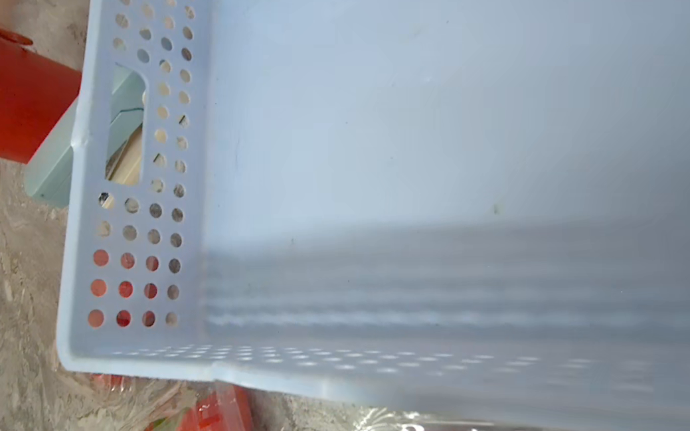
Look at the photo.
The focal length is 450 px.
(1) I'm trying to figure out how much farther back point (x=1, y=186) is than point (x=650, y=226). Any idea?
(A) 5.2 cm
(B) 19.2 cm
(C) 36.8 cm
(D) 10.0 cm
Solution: C
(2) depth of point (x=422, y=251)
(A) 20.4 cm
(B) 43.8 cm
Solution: A
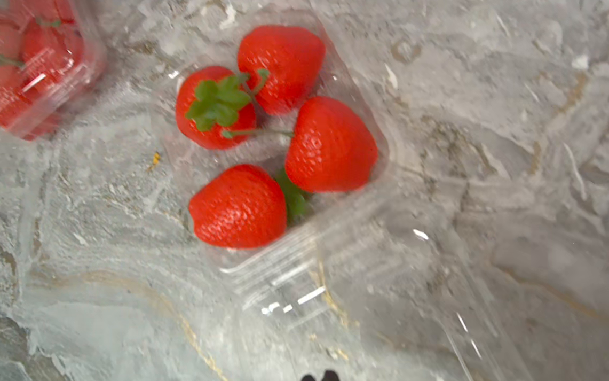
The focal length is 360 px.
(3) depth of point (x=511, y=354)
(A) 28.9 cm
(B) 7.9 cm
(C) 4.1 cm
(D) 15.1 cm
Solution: D
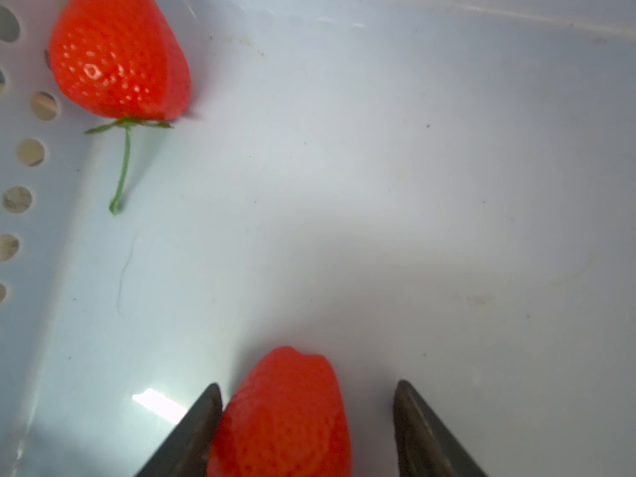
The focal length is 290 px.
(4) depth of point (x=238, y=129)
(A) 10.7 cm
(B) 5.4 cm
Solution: A
